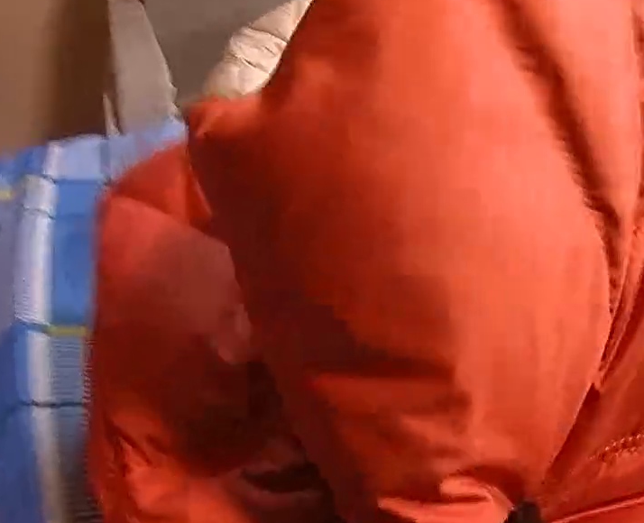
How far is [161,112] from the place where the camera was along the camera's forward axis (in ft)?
1.87

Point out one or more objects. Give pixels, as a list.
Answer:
- large orange puffer jacket (521, 289)

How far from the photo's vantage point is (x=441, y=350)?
0.09m

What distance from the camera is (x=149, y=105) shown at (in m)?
0.57

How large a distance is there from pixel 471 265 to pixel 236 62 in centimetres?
72.7

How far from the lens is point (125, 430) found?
0.403ft

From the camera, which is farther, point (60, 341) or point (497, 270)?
point (60, 341)

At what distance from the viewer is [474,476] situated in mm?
90

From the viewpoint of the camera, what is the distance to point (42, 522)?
16.7 cm

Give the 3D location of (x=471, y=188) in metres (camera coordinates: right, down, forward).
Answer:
(0.024, -0.012, 0.089)

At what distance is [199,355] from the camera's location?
0.13 meters

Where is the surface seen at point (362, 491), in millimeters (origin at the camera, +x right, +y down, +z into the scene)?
(6, 40, 91)

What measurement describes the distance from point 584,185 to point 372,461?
2.57 inches

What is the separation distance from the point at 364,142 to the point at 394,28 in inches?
0.92

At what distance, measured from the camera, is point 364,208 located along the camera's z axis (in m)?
0.09

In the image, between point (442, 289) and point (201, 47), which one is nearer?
point (442, 289)

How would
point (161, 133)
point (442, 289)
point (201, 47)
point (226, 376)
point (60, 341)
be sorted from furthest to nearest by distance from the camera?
point (201, 47) → point (161, 133) → point (60, 341) → point (226, 376) → point (442, 289)

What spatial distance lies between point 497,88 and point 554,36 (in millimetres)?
19
